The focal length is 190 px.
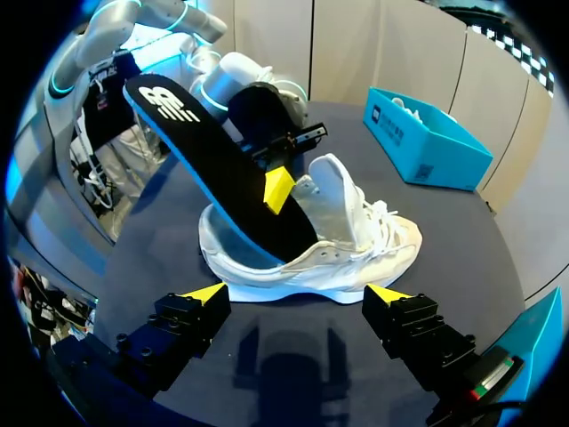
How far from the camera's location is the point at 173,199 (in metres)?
0.332

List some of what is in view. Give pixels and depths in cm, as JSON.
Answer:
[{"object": "insole", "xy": [213, 170], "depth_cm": 11.7}, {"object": "shoe", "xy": [356, 240], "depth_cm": 14.8}]

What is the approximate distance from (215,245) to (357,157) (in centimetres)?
39.8

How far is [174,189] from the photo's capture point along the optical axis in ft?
1.151

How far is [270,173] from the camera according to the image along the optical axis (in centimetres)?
17.2

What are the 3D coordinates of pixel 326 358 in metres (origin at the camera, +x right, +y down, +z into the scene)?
(0.035, 0.166, 0.175)

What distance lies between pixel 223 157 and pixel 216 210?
57mm

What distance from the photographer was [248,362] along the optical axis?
6.65 inches

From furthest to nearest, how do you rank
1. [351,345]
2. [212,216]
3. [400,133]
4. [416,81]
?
[416,81] → [400,133] → [351,345] → [212,216]

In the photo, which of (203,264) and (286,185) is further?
(203,264)

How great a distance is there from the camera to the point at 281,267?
0.157 metres

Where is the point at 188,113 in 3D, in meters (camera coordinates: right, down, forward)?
(-0.083, -0.080, 0.108)

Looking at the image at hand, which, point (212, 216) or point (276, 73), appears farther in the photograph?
point (276, 73)

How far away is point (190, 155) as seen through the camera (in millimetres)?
101

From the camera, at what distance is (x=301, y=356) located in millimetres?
177

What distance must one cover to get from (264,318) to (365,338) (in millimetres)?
131

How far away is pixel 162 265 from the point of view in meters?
0.240

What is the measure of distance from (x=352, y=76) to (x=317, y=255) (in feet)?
5.669
